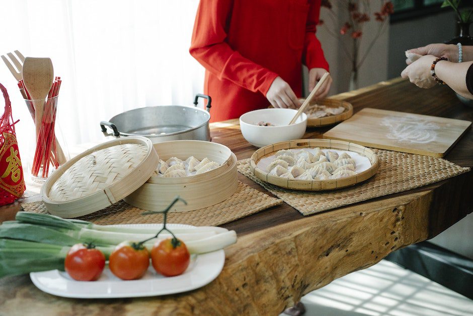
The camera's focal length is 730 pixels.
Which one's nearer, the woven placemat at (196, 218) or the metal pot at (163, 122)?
woven placemat
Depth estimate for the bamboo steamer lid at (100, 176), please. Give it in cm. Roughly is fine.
127
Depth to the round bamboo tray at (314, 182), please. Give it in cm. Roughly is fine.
133
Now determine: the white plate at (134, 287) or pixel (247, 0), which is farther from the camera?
pixel (247, 0)
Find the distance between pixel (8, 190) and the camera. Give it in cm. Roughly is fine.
136
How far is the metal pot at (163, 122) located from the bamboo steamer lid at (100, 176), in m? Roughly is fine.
0.37
